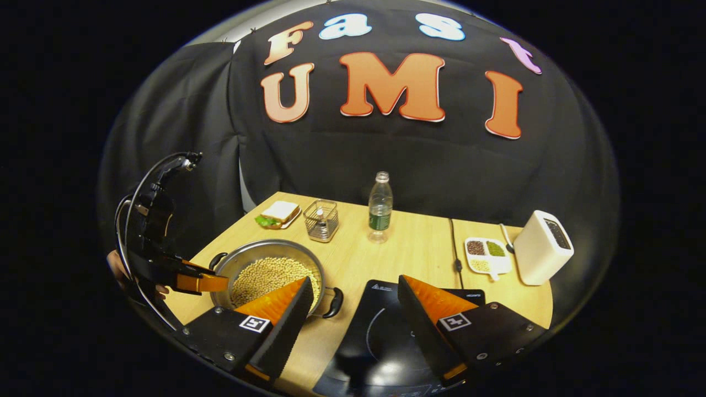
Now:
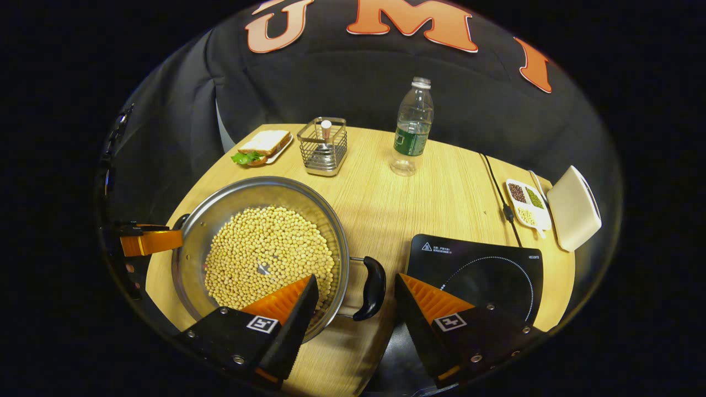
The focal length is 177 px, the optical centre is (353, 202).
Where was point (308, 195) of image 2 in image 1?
[307, 253]
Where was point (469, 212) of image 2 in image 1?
[423, 267]
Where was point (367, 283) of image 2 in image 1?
[332, 301]
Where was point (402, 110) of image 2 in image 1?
[372, 197]
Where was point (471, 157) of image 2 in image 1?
[438, 223]
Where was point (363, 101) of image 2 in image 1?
[354, 184]
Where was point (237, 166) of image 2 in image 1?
[259, 226]
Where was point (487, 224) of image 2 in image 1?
[438, 275]
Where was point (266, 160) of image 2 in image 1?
[281, 225]
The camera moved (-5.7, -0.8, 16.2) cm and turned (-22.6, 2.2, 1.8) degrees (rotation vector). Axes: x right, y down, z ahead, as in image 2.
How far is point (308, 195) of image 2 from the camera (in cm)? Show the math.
Same point in image 1: (307, 253)
Lens distortion: too large to triangulate
Depth by eye ≈ 21.4 cm
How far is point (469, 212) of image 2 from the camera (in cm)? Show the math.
Same point in image 1: (423, 267)
Lens distortion: too large to triangulate
Depth by eye ≈ 29.0 cm
